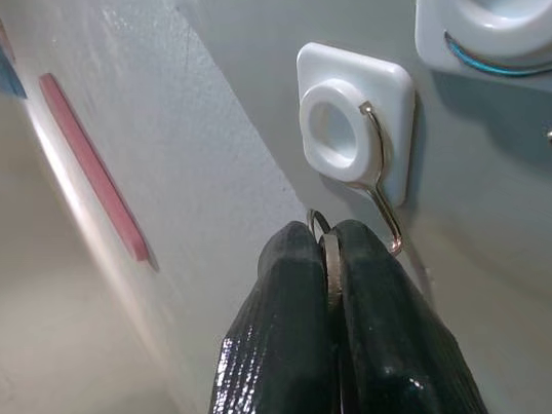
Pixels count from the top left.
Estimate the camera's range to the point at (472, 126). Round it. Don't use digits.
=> Eight centimetres
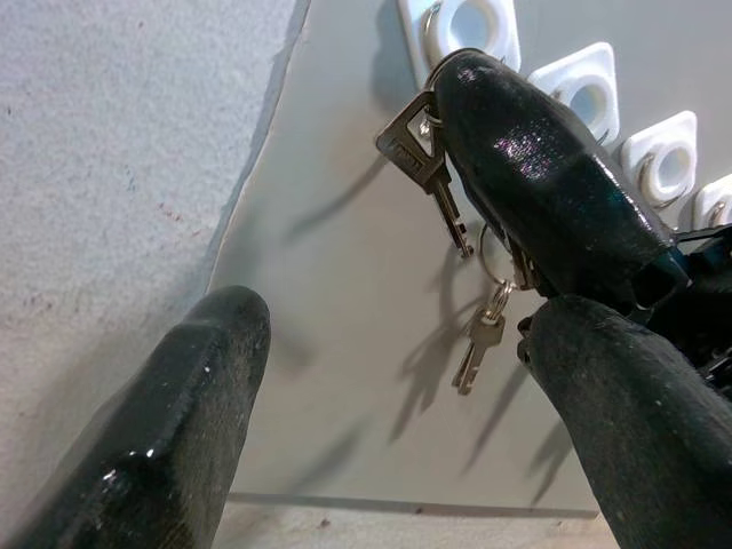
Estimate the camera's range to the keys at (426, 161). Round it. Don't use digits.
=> Sixteen centimetres
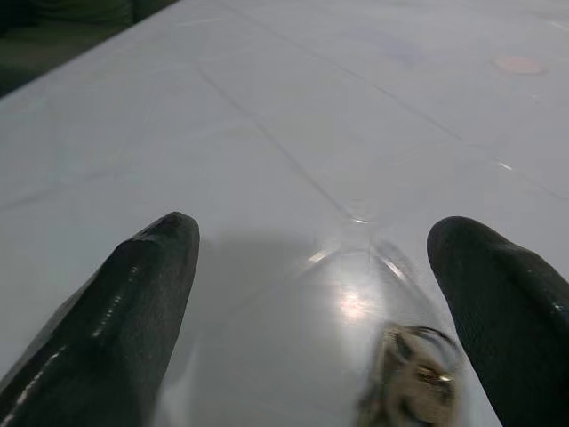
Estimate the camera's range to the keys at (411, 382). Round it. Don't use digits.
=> Eleven centimetres
